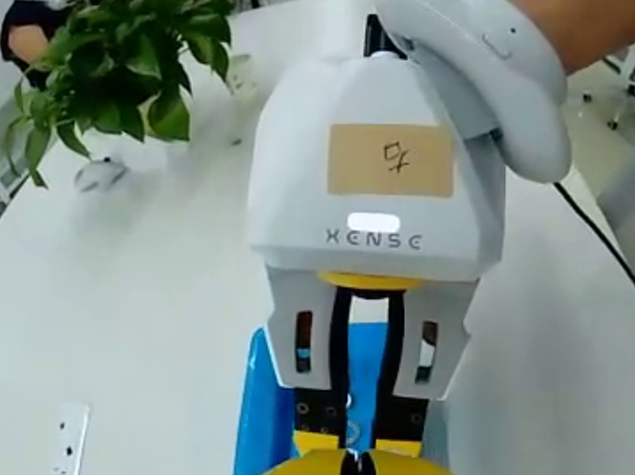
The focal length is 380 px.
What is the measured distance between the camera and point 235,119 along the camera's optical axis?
63.8cm

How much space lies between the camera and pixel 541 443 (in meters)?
0.214

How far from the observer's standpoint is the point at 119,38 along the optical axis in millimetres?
371

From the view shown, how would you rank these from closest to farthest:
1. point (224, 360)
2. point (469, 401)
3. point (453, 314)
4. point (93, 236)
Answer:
point (453, 314)
point (469, 401)
point (224, 360)
point (93, 236)

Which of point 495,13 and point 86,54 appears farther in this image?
point 86,54

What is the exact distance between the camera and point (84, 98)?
1.291 ft

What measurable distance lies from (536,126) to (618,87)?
2.934 meters

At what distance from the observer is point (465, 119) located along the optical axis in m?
0.079

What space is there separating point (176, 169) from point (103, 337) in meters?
0.298

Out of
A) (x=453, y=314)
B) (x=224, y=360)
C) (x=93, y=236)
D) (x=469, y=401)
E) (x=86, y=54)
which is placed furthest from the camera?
(x=93, y=236)

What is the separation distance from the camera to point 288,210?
0.262 ft

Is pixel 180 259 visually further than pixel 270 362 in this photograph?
Yes

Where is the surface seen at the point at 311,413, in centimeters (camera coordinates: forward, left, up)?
(15.1, 0.4, -7.7)

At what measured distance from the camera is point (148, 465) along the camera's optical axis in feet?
0.865

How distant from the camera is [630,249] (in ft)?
1.070

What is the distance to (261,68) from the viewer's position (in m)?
0.805

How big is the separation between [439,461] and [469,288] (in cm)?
17.2

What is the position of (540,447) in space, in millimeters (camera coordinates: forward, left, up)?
(212, -166, -156)

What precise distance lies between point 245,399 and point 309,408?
0.106 m

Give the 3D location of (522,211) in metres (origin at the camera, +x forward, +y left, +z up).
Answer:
(0.372, -0.225, 0.034)

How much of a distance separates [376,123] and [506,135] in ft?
0.104

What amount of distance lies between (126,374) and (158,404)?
58 millimetres

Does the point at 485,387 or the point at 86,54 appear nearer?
the point at 485,387
